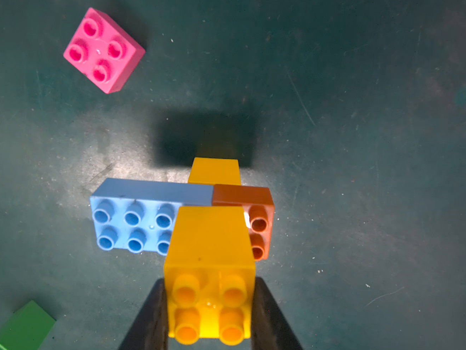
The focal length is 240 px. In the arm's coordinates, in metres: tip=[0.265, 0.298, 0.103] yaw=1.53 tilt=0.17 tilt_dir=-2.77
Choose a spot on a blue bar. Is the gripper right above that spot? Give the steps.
Blue bar: at (133, 228)
Where the gripper would land: (204, 294)
Gap right in the image: about -0.040 m
Gap up in the image: about 0.004 m
Image right, in the arm's axes = (cos(yaw), sin(yaw)) = (cos(1.53), sin(1.53)) = (0.041, 0.999)
Image up, in the arm's axes = (-sin(yaw), cos(yaw)) = (-0.999, 0.041)
Move = gap right * image right + gap up * image up = -0.040 * (0.041, 0.999) + 0.004 * (-0.999, 0.041) = (-0.006, -0.040) m
Goal = tip + move = (0.265, 0.298) + (-0.006, -0.040) = (0.259, 0.258) m
Length of the move = sqrt((-0.006)^2 + (-0.040)^2) = 0.040 m
Lined up (within 0.02 m)? 0.040 >= 0.02, so no
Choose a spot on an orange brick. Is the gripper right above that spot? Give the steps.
Orange brick: at (259, 224)
Where the gripper would land: (204, 294)
Gap right in the image: about 0.026 m
Gap up in the image: about 0.009 m
Image right, in the arm's axes = (cos(yaw), sin(yaw)) = (cos(1.53), sin(1.53)) = (0.041, 0.999)
Image up, in the arm's axes = (-sin(yaw), cos(yaw)) = (-0.999, 0.041)
Move = gap right * image right + gap up * image up = 0.026 * (0.041, 0.999) + 0.009 * (-0.999, 0.041) = (-0.008, 0.026) m
Goal = tip + move = (0.265, 0.298) + (-0.008, 0.026) = (0.257, 0.324) m
Length of the move = sqrt((-0.008)^2 + 0.026^2) = 0.027 m
Lined up (within 0.02 m)? 0.027 >= 0.02, so no
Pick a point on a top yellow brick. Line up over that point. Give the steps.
Top yellow brick: at (210, 243)
Where the gripper would land: (204, 294)
Gap right in the image: about 0.002 m
Gap up in the image: about 0.021 m
Image right, in the arm's axes = (cos(yaw), sin(yaw)) = (cos(1.53), sin(1.53)) = (0.041, 0.999)
Image up, in the arm's axes = (-sin(yaw), cos(yaw)) = (-0.999, 0.041)
Move = gap right * image right + gap up * image up = 0.002 * (0.041, 0.999) + 0.021 * (-0.999, 0.041) = (-0.021, 0.003) m
Goal = tip + move = (0.265, 0.298) + (-0.021, 0.003) = (0.244, 0.301) m
Length of the move = sqrt((-0.021)^2 + 0.003^2) = 0.021 m
Lined up to begin with (within 0.02 m)? 0.021 >= 0.02, so no
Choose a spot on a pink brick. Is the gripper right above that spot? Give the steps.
Pink brick: at (103, 50)
Where the gripper would land: (204, 294)
Gap right in the image: about -0.065 m
Gap up in the image: about 0.090 m
Image right, in the arm's axes = (cos(yaw), sin(yaw)) = (cos(1.53), sin(1.53)) = (0.041, 0.999)
Image up, in the arm's axes = (-sin(yaw), cos(yaw)) = (-0.999, 0.041)
Move = gap right * image right + gap up * image up = -0.065 * (0.041, 0.999) + 0.090 * (-0.999, 0.041) = (-0.093, -0.061) m
Goal = tip + move = (0.265, 0.298) + (-0.093, -0.061) = (0.172, 0.237) m
Length of the move = sqrt((-0.093)^2 + (-0.061)^2) = 0.111 m
Lined up (within 0.02 m)? 0.111 >= 0.02, so no
